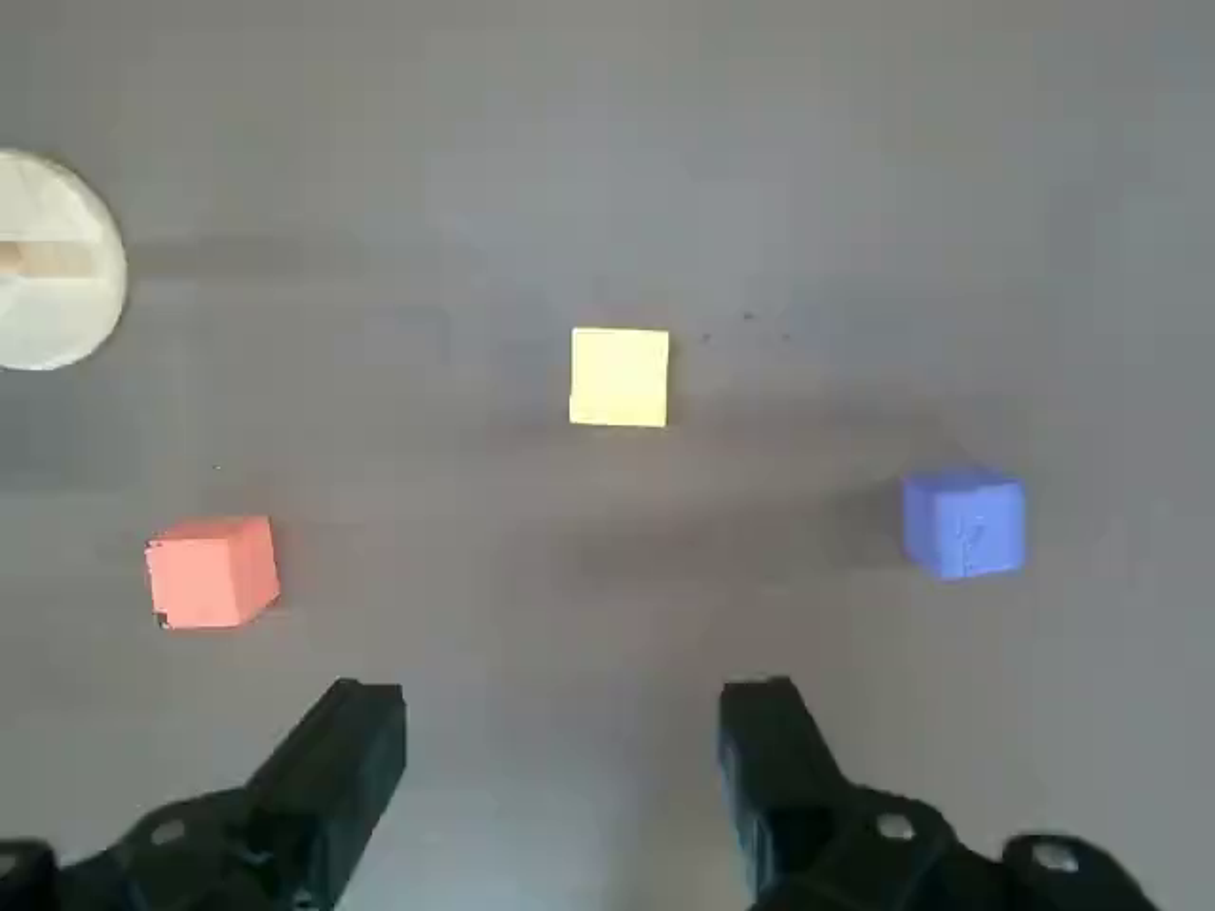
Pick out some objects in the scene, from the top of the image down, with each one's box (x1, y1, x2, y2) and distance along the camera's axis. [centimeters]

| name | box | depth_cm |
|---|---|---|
| yellow cube | [570, 328, 670, 427] | 46.4 |
| blue cube | [902, 467, 1025, 581] | 47.2 |
| red cube | [144, 516, 281, 628] | 48.9 |

